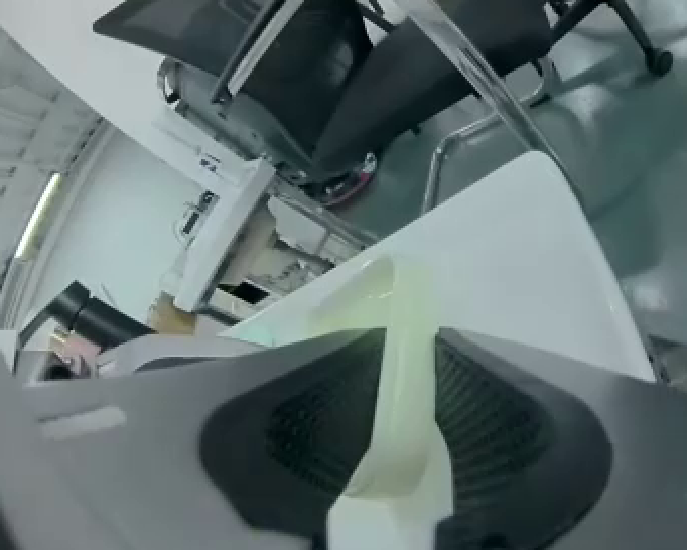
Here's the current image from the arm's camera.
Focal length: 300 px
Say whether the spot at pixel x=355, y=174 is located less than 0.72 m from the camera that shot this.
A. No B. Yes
A.
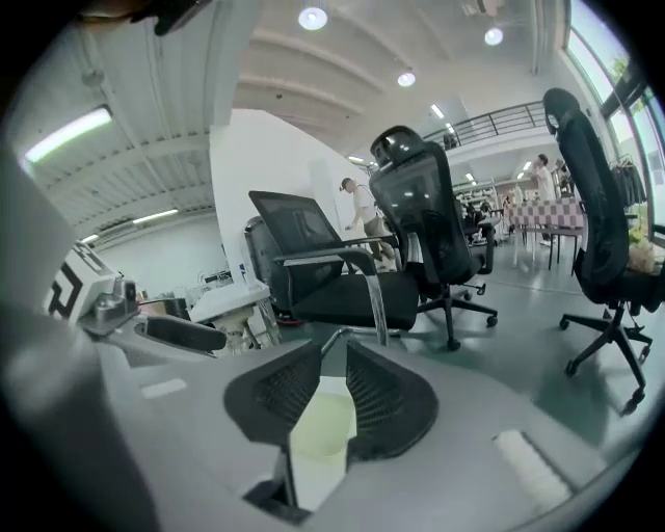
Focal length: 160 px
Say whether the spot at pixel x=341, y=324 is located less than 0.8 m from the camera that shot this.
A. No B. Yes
B.
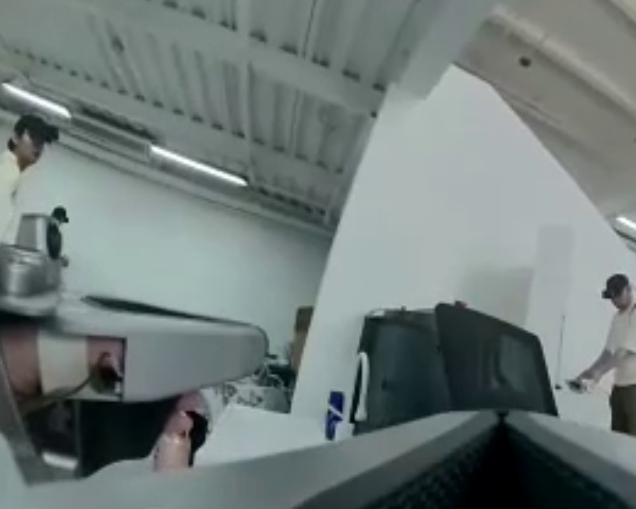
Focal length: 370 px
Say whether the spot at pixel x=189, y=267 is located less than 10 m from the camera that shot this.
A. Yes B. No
A.
